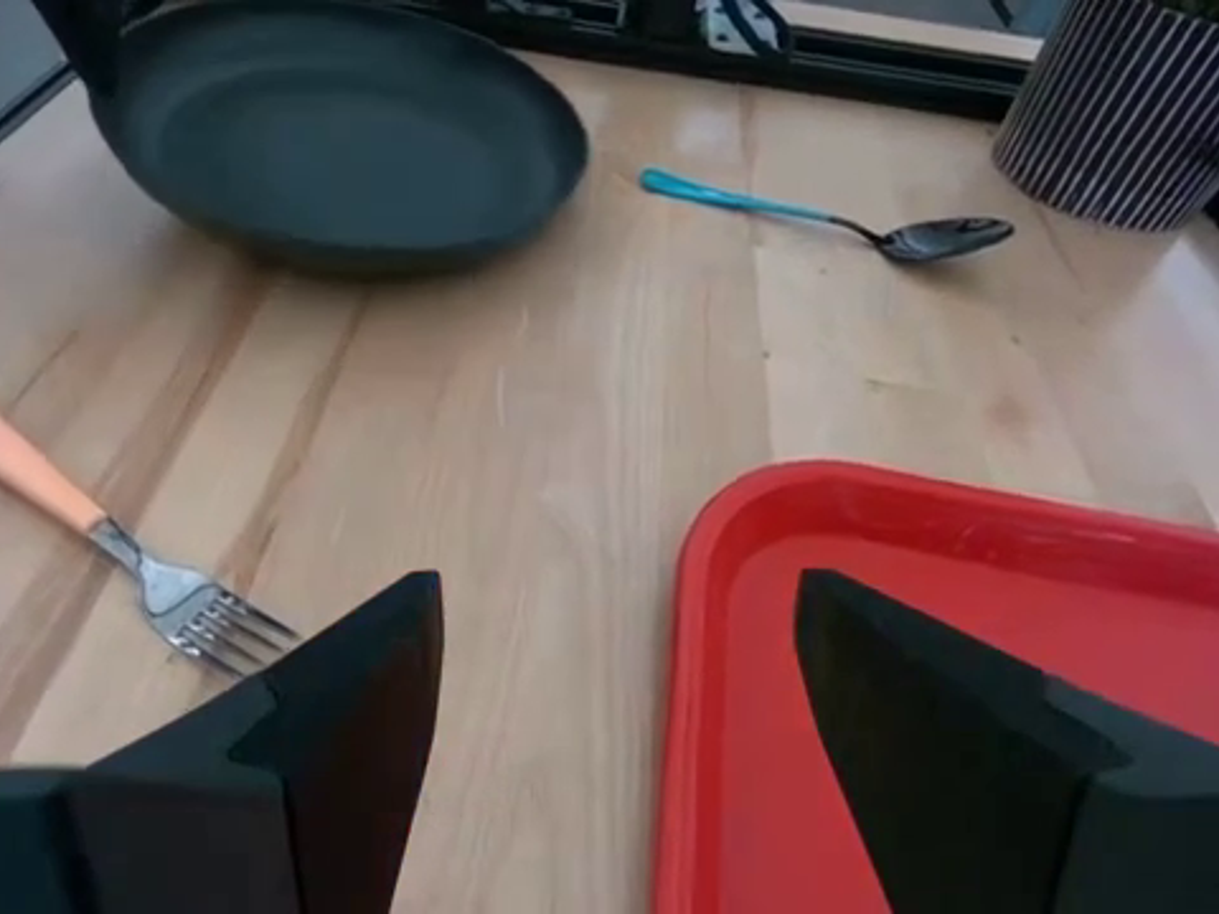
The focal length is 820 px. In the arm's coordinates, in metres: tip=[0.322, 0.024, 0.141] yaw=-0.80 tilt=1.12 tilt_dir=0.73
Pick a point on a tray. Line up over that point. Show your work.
Tray: at (1179, 618)
Going straight down, the gripper lands at: (531, 910)
Gap right in the picture ≈ 0.233 m
Gap up in the picture ≈ 0.097 m
Picture right, in the arm's axes = (cos(yaw), sin(yaw)) = (cos(-0.80), sin(-0.80)) = (0.697, -0.717)
Picture up, in the arm's axes = (-sin(yaw), cos(yaw)) = (0.717, 0.697)
Move = gap right × picture right + gap up × picture up = 0.233 × (0.697, -0.717) + 0.097 × (0.717, 0.697) = (0.232, -0.099) m
Goal = tip + move = (0.322, 0.024) + (0.232, -0.099) = (0.554, -0.075) m
Distance to move = √(0.232² + (-0.099)²) = 0.252 m
Lined up before the move (within 0.02 m)? 0.252 ≥ 0.02, so no
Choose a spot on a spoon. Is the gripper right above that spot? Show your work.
Spoon: at (920, 242)
Going straight down, the gripper lands at: (531, 910)
Gap right in the picture ≈ 0.197 m
Gap up in the picture ≈ 0.308 m
Picture right, in the arm's axes = (cos(yaw), sin(yaw)) = (cos(-0.80), sin(-0.80)) = (0.697, -0.717)
Picture up, in the arm's axes = (-sin(yaw), cos(yaw)) = (0.717, 0.697)
Move = gap right × picture right + gap up × picture up = 0.197 × (0.697, -0.717) + 0.308 × (0.717, 0.697) = (0.358, 0.073) m
Goal = tip + move = (0.322, 0.024) + (0.358, 0.073) = (0.680, 0.097) m
Distance to move = √(0.358² + 0.073²) = 0.365 m
Lined up (within 0.02 m)? 0.365 ≥ 0.02, so no
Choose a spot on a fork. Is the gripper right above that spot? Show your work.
Fork: at (209, 623)
Going straight down, the gripper lands at: (531, 910)
Gap right in the picture ≈ -0.103 m
Gap up in the picture ≈ 0.078 m
Picture right, in the arm's axes = (cos(yaw), sin(yaw)) = (cos(-0.80), sin(-0.80)) = (0.697, -0.717)
Picture up, in the arm's axes = (-sin(yaw), cos(yaw)) = (0.717, 0.697)
Move = gap right × picture right + gap up × picture up = -0.103 × (0.697, -0.717) + 0.078 × (0.717, 0.697) = (-0.016, 0.128) m
Goal = tip + move = (0.322, 0.024) + (-0.016, 0.128) = (0.306, 0.152) m
Distance to move = √((-0.016)² + 0.128²) = 0.129 m
Lined up (within 0.02 m)? 0.129 ≥ 0.02, so no
